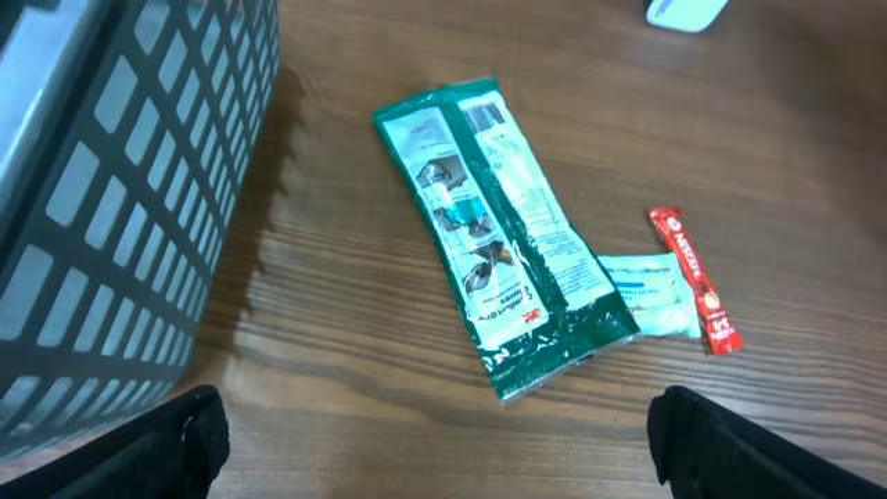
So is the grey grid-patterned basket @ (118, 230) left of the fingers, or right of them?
Left.
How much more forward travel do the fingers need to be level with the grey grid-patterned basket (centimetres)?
11 cm.
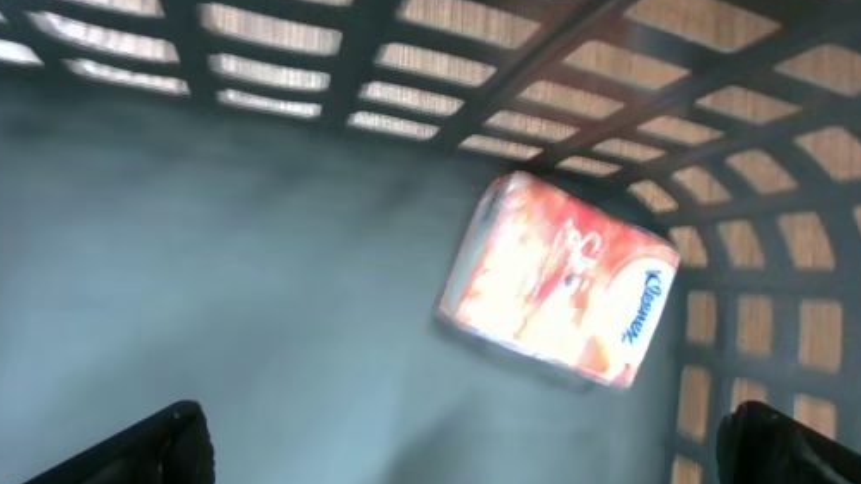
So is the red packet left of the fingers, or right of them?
Right.
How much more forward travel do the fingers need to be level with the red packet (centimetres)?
9 cm.
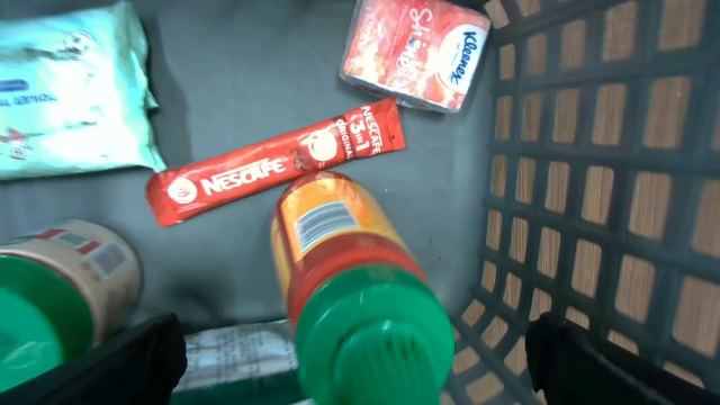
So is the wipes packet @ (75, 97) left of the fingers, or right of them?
Left.
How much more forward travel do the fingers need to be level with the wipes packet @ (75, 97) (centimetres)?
11 cm.
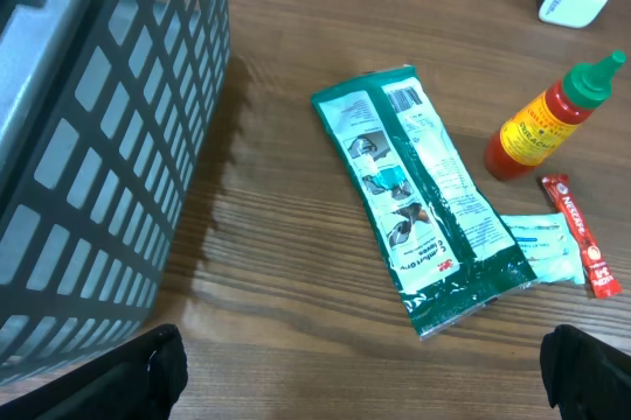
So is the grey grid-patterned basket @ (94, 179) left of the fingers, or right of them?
Left.
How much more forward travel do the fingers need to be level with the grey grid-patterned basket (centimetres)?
11 cm.
